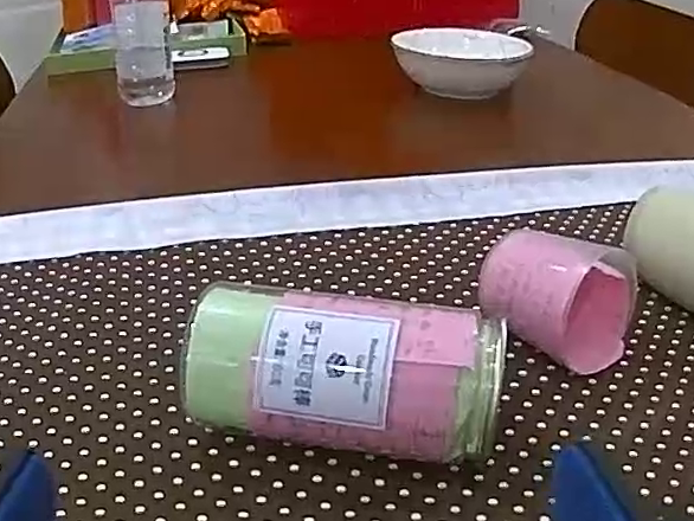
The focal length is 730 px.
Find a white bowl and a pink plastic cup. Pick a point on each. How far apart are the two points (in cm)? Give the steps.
White bowl: at (456, 64), depth ≈ 76.7 cm
Pink plastic cup: at (567, 294), depth ≈ 33.9 cm
Difference in the image plane ≈ 23.5 cm
Depth difference = 76.7 - 33.9 = 42.8 cm
Distance = sqrt(difference in the image plane^2 + depth difference^2) = sqrt(23.5^2 + 42.8^2) = 48.8 cm
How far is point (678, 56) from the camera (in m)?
1.00
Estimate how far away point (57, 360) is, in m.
0.38
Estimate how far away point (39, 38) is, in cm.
120.5
